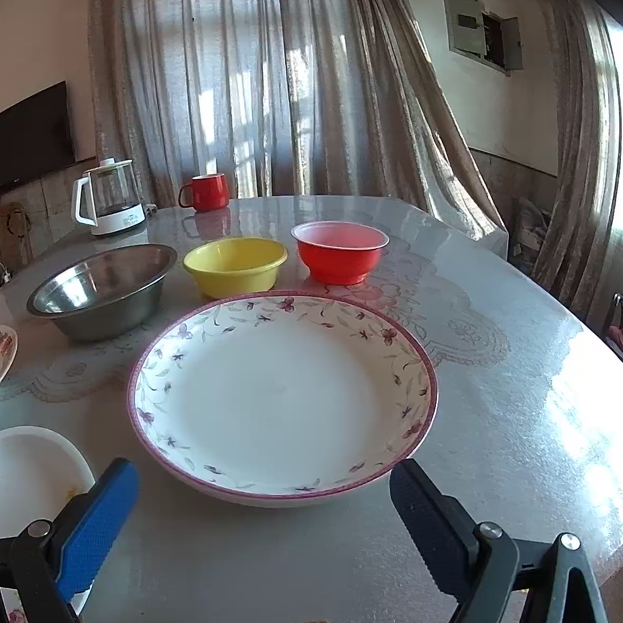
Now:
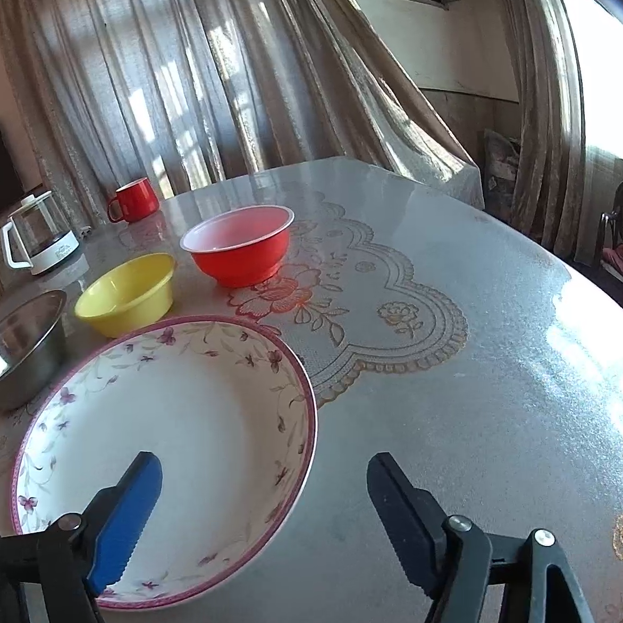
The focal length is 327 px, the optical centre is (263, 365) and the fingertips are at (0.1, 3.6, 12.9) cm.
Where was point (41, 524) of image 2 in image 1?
[160, 438]
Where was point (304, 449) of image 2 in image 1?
[427, 391]
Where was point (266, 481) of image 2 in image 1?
[393, 416]
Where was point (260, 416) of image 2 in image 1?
[377, 374]
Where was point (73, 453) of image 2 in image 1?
[189, 382]
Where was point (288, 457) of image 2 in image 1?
[409, 400]
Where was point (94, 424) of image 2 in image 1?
[213, 362]
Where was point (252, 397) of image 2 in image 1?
[368, 360]
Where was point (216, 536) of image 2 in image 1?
[360, 452]
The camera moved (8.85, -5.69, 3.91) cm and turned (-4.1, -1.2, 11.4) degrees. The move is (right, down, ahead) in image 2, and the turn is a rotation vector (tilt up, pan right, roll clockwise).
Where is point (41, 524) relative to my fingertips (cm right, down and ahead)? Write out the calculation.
Same point in image 1: (160, 438)
Lens distortion: too large to triangulate
Estimated depth ≈ 14.9 cm
Right of the camera ≈ -13.7 cm
Down from the camera ≈ 9.8 cm
From the fingertips = (right, down, depth) − fingertips = (-13.7, 9.8, 14.9) − (0.1, 3.6, 12.9) = (-13.8, 6.2, 2.0) cm
Would closing now pinch that exact spot? no
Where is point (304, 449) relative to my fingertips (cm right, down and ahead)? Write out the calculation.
Same point in image 1: (427, 391)
Lens distortion: too large to triangulate
Estimated depth ≈ 14.4 cm
Right of the camera = (x − centre x) × depth ÷ focal length = (304 − 263) × 14.4 ÷ 327 = 1.8 cm
Down from the camera = (y − centre y) × depth ÷ focal length = (449 − 365) × 14.4 ÷ 327 = 3.7 cm
From the fingertips = (right, down, depth) − fingertips = (1.8, 3.7, 14.4) − (0.1, 3.6, 12.9) = (1.7, 0.1, 1.5) cm
Would closing now pinch that exact spot? maybe
